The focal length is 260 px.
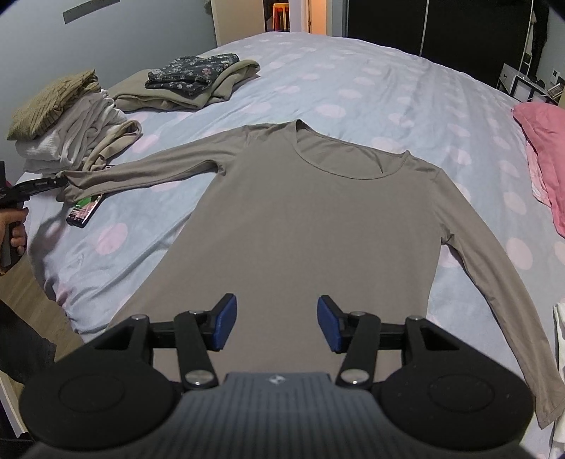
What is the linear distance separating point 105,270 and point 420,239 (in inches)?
19.04

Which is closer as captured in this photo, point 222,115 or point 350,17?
point 222,115

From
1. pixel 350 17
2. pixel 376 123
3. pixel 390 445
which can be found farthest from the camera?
pixel 350 17

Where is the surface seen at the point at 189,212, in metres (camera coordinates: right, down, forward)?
(-0.144, -0.038, 0.397)

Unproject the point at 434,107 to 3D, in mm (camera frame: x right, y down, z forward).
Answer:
(469, -397, 635)

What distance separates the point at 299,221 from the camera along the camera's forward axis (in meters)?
0.379

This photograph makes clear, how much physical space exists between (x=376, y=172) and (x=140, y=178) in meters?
0.451

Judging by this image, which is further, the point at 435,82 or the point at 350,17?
the point at 350,17

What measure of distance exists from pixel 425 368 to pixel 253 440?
4.6 centimetres

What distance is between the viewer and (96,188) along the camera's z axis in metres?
0.451

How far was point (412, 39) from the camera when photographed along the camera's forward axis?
1537mm

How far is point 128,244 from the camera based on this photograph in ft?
1.218

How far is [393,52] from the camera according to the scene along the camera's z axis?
1032 millimetres

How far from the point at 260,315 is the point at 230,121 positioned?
1.493ft

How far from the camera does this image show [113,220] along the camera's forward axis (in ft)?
1.331

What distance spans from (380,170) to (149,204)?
41.8cm

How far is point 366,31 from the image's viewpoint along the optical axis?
5.623ft

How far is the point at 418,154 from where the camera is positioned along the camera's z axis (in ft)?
1.590

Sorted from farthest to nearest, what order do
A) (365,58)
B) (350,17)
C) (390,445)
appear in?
(350,17) → (365,58) → (390,445)

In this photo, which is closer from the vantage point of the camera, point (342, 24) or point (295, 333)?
point (295, 333)

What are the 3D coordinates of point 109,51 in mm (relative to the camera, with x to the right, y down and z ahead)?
(-1115, -1213, 1114)

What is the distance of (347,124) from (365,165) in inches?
5.98

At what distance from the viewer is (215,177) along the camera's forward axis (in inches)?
17.45
